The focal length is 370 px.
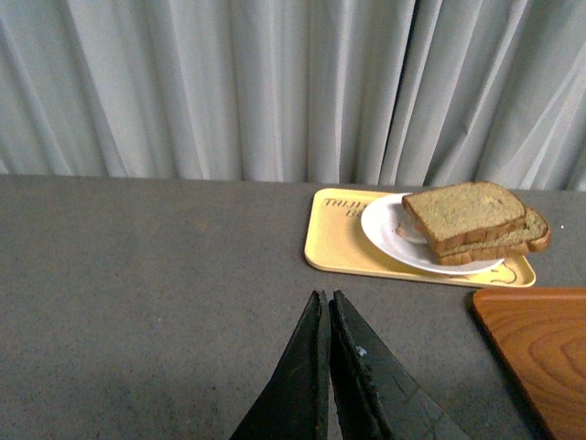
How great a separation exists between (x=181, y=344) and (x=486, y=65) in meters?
0.611

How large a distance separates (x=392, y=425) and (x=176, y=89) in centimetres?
64.9

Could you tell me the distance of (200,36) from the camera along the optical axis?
59.1cm

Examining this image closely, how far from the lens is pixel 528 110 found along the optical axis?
0.611 metres

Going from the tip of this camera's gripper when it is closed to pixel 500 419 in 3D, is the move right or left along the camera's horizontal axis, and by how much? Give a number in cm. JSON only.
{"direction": "right", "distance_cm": 17.4}

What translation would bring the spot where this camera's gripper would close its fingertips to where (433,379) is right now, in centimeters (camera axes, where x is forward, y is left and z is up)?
(25.2, -12.8, -12.8)

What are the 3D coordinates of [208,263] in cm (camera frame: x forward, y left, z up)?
(50.6, 11.7, -5.3)

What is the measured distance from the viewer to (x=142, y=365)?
0.366m

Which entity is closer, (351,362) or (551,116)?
(351,362)

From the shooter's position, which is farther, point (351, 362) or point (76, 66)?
point (76, 66)

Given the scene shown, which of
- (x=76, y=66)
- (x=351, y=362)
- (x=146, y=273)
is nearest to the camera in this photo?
(x=351, y=362)

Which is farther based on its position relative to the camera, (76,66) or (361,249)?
(76,66)

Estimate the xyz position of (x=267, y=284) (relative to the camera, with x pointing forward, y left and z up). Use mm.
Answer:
(469, 32, -76)

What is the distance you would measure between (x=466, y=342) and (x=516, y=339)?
0.182ft

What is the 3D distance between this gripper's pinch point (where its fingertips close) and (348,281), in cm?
38.0

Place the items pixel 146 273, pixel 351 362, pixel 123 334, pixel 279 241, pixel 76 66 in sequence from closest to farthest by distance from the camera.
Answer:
pixel 351 362
pixel 123 334
pixel 146 273
pixel 279 241
pixel 76 66

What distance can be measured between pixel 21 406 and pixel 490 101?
2.508 ft

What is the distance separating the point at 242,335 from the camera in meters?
0.398

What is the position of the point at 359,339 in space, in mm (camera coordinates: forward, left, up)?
(78, -14, -24)

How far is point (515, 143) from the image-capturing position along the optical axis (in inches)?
25.48

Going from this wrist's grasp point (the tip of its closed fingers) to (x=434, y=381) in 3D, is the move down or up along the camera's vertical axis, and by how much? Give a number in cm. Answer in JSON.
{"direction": "down", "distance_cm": 13.0}

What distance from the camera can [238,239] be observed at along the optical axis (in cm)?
55.7

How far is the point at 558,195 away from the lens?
0.678m

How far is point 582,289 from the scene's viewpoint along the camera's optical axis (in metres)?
0.459

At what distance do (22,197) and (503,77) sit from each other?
89.4cm

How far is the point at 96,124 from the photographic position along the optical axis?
2.150 feet

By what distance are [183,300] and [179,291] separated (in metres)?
0.018
